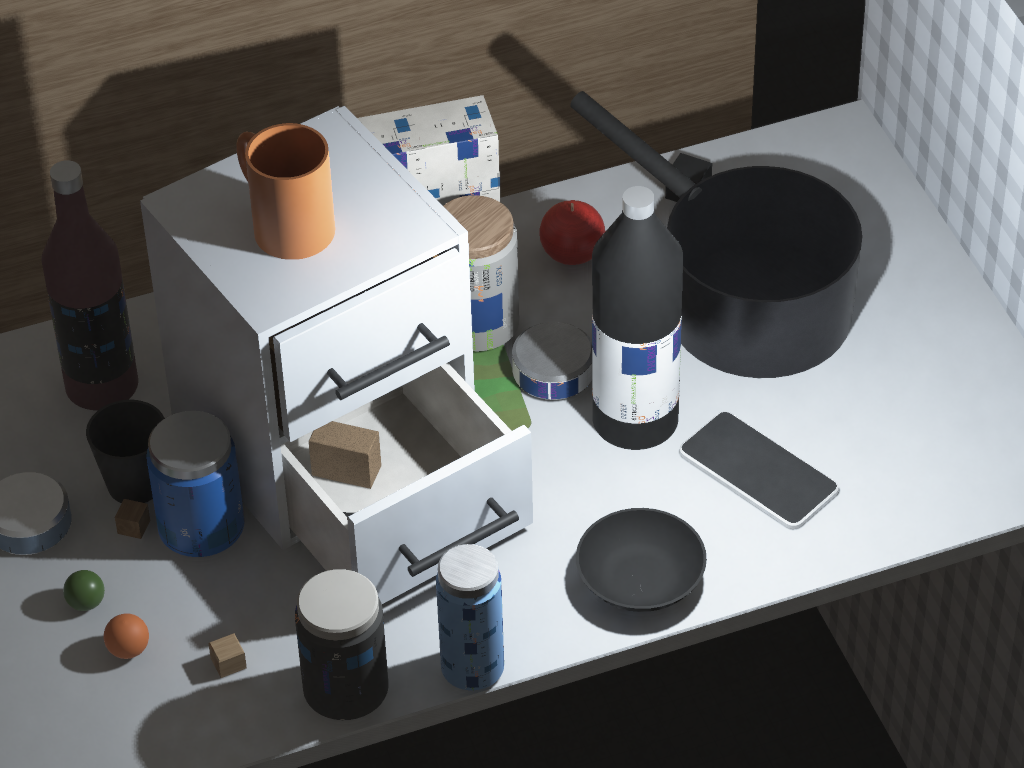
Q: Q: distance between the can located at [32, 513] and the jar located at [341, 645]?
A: Estimated: 40 cm.
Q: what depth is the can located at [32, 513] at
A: It's about 306 cm away.
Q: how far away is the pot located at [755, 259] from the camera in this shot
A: I'd estimate 333 cm.
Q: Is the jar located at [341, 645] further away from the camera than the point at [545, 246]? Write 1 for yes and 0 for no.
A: 0
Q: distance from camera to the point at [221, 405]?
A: Maybe 303 cm.
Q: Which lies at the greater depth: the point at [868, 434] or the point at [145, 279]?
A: The point at [145, 279].
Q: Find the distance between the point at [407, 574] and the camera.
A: I'd estimate 300 cm.
